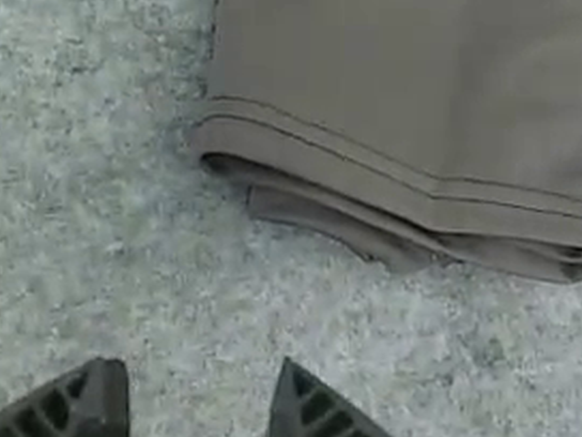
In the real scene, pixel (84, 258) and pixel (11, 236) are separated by 0.023 meters, point to point.
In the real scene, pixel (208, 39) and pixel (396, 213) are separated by 0.088 meters, point to point.
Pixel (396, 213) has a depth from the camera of 0.311 meters.
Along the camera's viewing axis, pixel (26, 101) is 0.299 meters out.
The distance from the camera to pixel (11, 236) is 0.289 meters.
